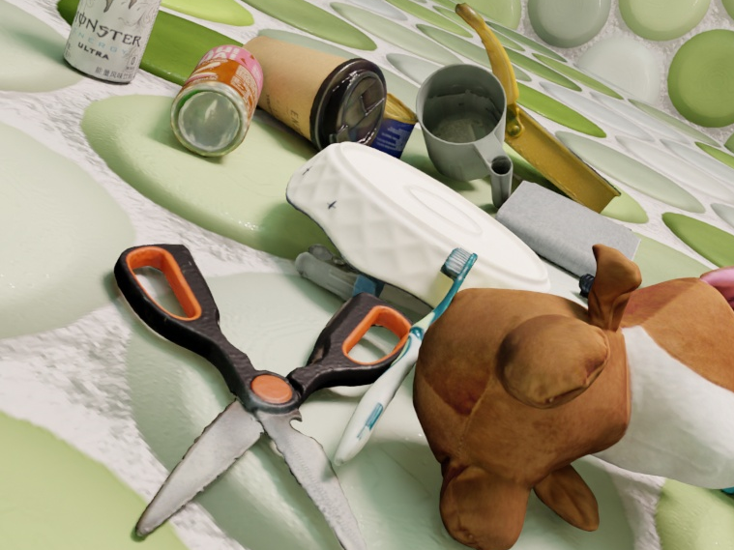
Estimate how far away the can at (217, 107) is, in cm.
71.0
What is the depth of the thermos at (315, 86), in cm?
80.1
